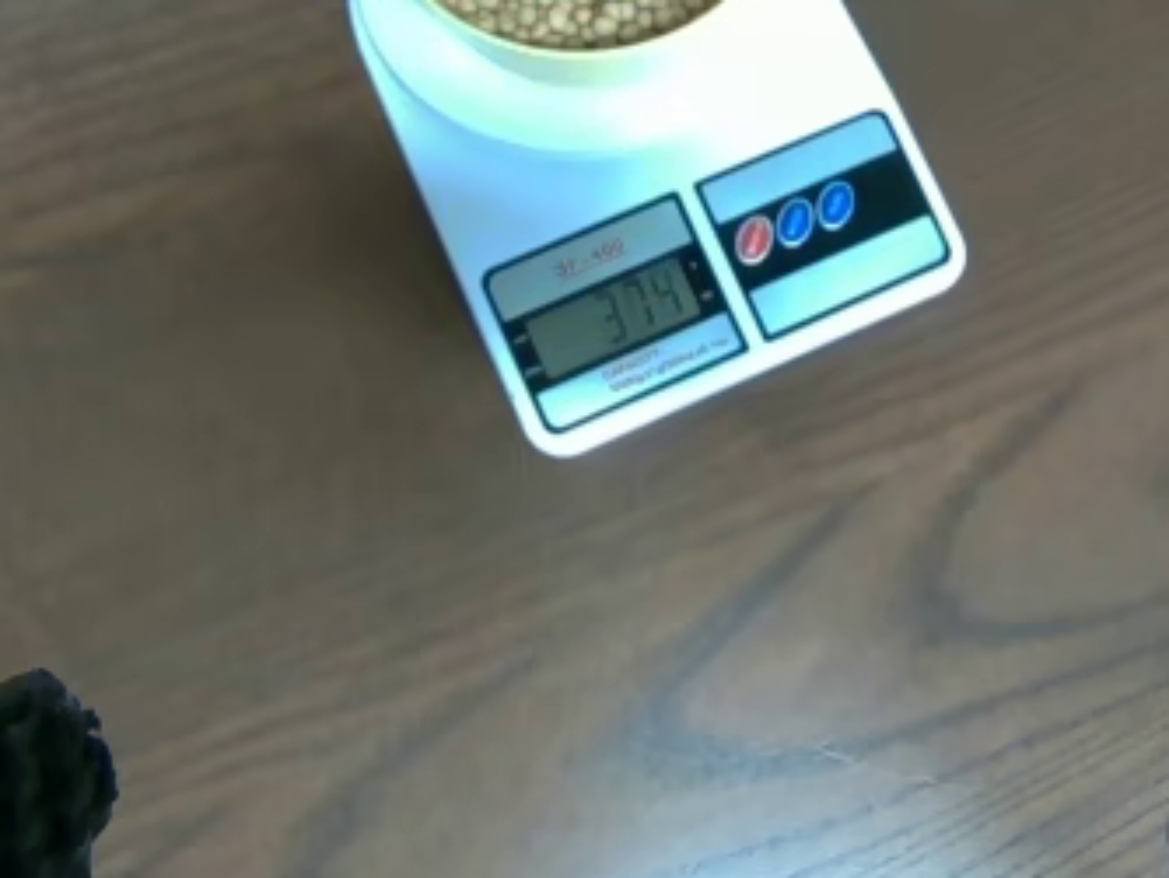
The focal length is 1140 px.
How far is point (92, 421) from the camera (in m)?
0.359
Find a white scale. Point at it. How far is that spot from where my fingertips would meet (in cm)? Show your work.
Where the fingertips would meet: at (642, 760), depth ≈ 9.5 cm
White scale: at (694, 218), depth ≈ 35.8 cm
Forward = object depth - fingertip depth = 35.8 - 9.5 = 26.3 cm
Right of the fingertips ≈ 1.4 cm
Down from the fingertips ≈ -7.8 cm
Total distance = sqrt(forward^2 + right^2 + down^2) = sqrt(26.3^2 + 1.4^2 + (-7.8)^2) = 27.5 cm
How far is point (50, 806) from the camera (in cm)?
8.9
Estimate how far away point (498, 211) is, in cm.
35.5
